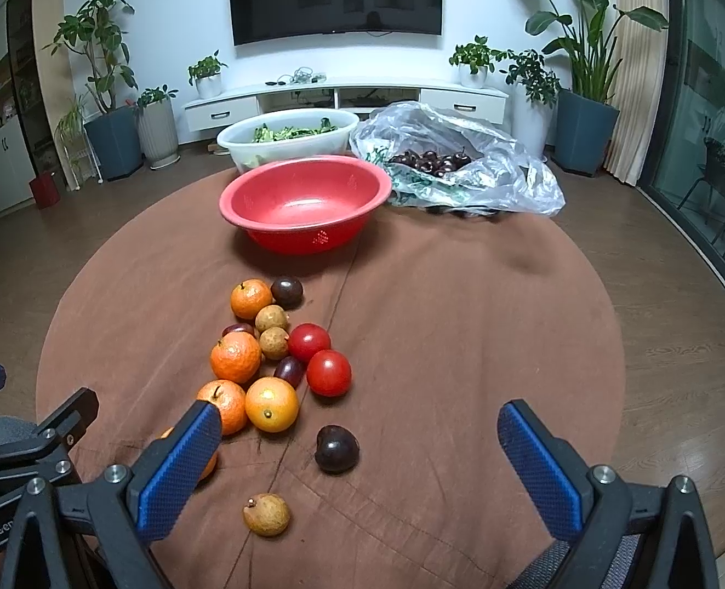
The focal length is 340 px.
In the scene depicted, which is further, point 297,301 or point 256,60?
point 256,60

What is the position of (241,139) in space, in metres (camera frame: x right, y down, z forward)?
(-0.214, -0.280, 0.530)

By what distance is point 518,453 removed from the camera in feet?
0.285

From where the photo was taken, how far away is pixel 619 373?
0.761ft

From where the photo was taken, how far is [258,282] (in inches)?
11.08

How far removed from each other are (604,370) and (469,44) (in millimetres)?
2066

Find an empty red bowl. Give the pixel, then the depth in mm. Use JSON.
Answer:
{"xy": [305, 203], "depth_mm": 435}

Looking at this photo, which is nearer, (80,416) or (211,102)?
(80,416)

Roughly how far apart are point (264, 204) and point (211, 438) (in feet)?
1.204

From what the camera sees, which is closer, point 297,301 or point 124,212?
point 297,301

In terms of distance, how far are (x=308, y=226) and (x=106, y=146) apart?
8.415ft

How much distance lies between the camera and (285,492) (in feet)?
0.583

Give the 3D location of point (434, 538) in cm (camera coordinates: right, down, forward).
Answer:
(4.3, 14.1, 15.5)

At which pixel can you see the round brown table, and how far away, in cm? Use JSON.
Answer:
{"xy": [467, 343], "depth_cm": 26.4}

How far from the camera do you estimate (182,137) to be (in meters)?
2.068

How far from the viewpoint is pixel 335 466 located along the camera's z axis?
7.09 inches

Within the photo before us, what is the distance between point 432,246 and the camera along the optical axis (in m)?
0.365

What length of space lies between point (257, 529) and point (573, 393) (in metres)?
0.246

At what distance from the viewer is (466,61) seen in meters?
1.525
